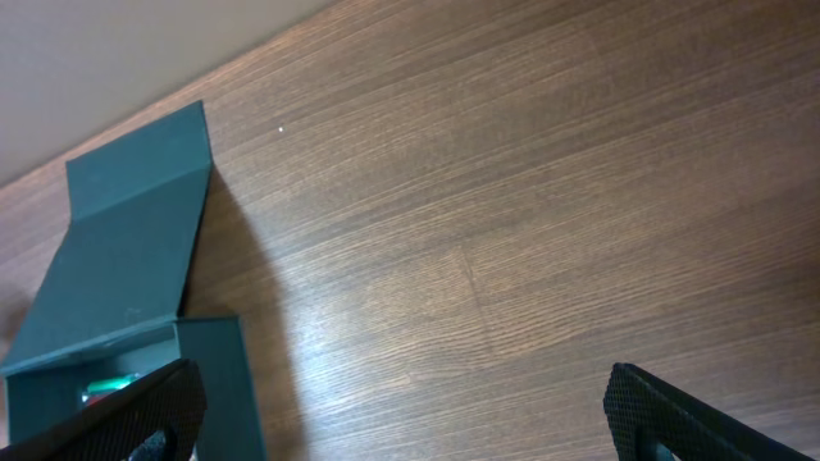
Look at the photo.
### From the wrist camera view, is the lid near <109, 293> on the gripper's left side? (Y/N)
Y

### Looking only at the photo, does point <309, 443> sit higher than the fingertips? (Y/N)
N

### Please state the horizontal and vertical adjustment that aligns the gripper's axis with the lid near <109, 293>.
left by 10.8 inches / down by 5.5 inches

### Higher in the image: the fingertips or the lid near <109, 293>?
the lid near <109, 293>

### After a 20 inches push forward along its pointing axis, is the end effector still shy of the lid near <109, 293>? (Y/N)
N

